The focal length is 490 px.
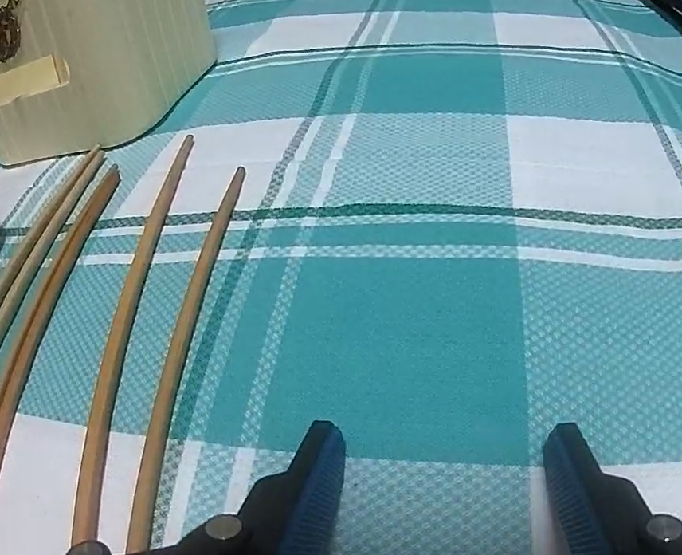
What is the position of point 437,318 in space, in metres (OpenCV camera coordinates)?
(0.029, 0.012, 0.146)

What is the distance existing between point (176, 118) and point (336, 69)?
100 mm

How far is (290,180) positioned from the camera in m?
0.207

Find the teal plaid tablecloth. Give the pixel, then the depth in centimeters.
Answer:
[451, 311], 14.7 centimeters

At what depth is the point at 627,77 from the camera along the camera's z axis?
23.9 centimetres

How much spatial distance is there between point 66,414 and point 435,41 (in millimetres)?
296

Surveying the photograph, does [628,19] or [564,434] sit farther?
[628,19]

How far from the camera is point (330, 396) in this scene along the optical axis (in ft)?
0.440

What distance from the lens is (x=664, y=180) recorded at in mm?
174

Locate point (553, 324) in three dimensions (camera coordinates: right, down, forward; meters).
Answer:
(0.063, 0.014, 0.136)

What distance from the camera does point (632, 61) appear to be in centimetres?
25.7

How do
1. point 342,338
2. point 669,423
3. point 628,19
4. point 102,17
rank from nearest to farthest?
point 669,423 → point 342,338 → point 102,17 → point 628,19

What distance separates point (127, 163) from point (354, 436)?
0.203m

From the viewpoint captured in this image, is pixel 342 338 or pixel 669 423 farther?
pixel 342 338

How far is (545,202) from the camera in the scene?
17.4 cm

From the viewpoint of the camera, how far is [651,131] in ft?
0.653

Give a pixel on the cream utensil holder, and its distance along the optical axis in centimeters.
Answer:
(92,32), 21.2 centimeters

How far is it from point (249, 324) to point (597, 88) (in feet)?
0.732

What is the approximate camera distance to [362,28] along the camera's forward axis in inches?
12.99
